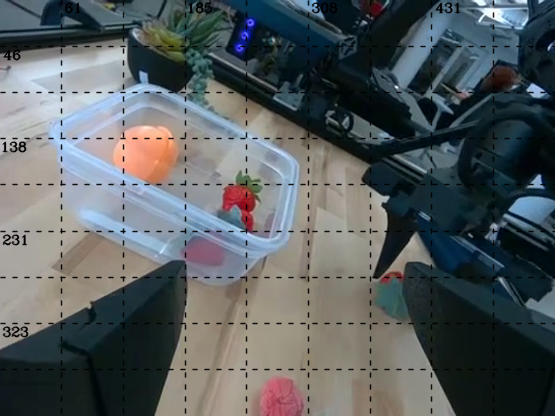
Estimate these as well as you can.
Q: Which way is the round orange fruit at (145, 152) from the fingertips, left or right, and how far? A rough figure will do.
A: 109 millimetres left
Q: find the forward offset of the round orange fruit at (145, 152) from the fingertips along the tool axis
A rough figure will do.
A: Approximately 216 millimetres
